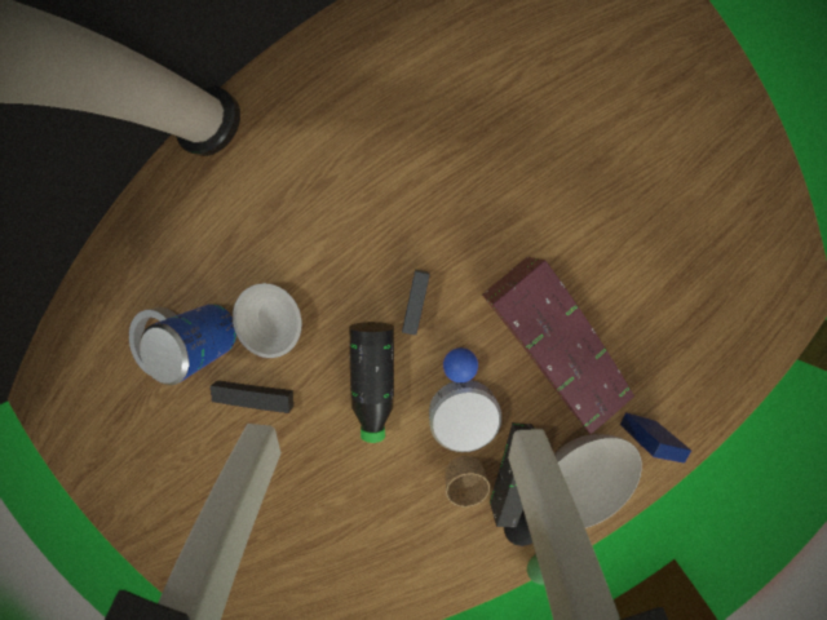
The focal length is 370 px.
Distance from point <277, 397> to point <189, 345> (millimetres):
138mm
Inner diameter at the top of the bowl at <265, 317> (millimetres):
78mm
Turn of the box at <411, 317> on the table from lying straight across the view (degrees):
78°
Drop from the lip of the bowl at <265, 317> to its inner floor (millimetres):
23mm
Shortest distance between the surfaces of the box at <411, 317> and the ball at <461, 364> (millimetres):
43mm
